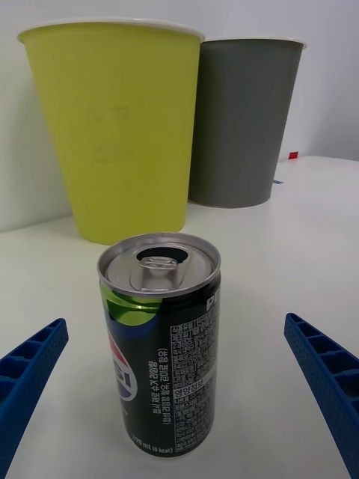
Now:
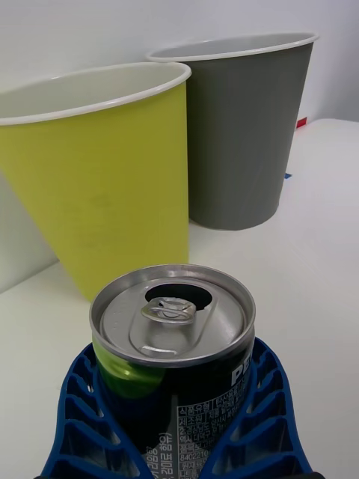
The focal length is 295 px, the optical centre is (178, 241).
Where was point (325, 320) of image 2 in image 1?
[309, 261]
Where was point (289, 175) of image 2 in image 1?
[281, 182]
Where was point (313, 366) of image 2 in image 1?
[296, 286]
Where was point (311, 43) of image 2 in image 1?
[301, 44]
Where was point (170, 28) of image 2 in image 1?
hidden
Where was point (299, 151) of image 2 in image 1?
[290, 171]
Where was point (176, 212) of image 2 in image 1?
[180, 154]
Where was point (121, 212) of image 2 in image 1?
[134, 132]
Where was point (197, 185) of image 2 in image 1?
[198, 161]
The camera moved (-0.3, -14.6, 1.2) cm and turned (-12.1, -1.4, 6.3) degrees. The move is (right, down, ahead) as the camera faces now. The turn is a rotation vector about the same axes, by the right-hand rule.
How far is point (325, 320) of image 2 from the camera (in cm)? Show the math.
Match in image 1: (309, 261)
Lens distortion: small
Without the rotation = (309, 261) rotated by (12.1, 1.4, -6.3) degrees = (318, 183)
Disparity in y = 183 − 320 = -137 px
Pixels from centre = 183 − 241 = -58 px
Depth = (focal length × move down − pixels from centre × move ahead) / disparity = (295 × (-14.6) − (-58) × 1.2) / (-137) = (-4307 − (-69.6)) / (-137) = -4237.4 / (-137) = 30.9 cm
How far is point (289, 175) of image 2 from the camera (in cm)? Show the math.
Match in image 1: (281, 182)
Lens distortion: small
Without the rotation = (281, 182) rotated by (12.1, 1.4, -6.3) degrees = (286, 100)
Disparity in y = 100 − 175 = -75 px
Pixels from centre = 100 − 241 = -141 px
Depth = (focal length × move down − pixels from centre × move ahead) / disparity = (295 × (-14.6) − (-141) × 1.2) / (-75) = (-4307 − (-169.2)) / (-75) = -4137.8 / (-75) = 55.2 cm
